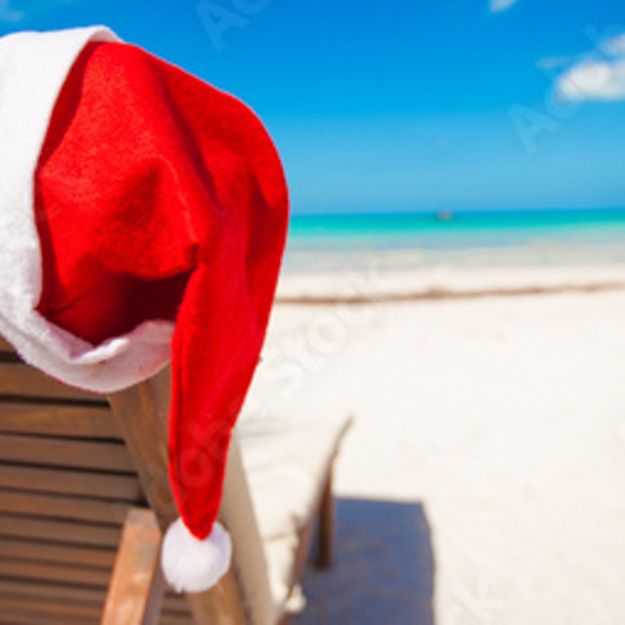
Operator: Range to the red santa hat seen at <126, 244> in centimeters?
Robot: 45.0 cm
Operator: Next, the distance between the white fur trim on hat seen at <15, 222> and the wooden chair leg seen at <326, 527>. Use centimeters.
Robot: 124.6 cm
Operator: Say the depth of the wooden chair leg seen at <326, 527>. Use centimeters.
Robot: 152.2 cm
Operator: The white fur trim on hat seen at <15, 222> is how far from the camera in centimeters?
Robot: 43.9 cm
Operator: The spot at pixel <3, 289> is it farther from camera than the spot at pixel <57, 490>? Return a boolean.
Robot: False
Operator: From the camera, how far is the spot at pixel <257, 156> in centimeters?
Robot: 53.1 cm
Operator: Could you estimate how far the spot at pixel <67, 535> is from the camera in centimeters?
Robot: 77.2 cm
